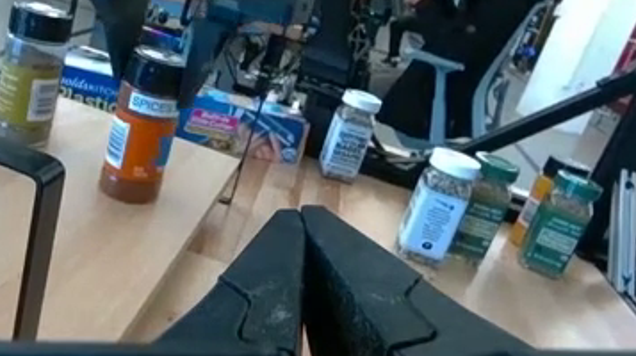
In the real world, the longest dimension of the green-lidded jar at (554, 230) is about 4.4 inches.
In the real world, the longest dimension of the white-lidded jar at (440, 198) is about 4.3 inches.
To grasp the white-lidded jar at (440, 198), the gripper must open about 1.9 inches.
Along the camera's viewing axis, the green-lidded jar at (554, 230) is 24.0 inches out.
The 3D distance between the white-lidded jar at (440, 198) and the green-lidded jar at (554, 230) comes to 6.8 inches.
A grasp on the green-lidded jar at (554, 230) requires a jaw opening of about 2.1 inches.
